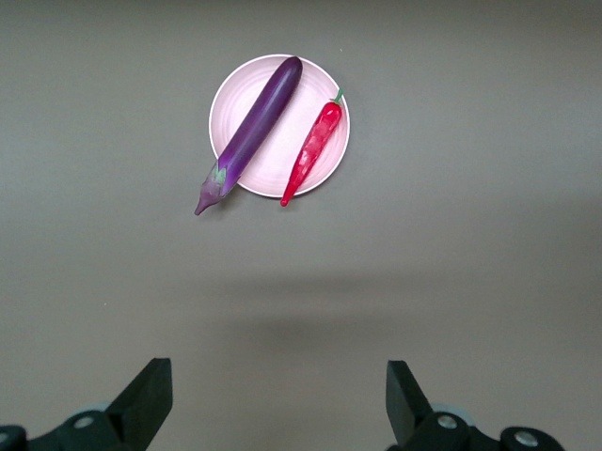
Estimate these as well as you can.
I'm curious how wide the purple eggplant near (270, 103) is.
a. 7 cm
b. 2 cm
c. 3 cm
c
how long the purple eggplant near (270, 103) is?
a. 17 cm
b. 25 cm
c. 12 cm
b
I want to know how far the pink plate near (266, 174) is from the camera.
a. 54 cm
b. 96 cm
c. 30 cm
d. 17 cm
a
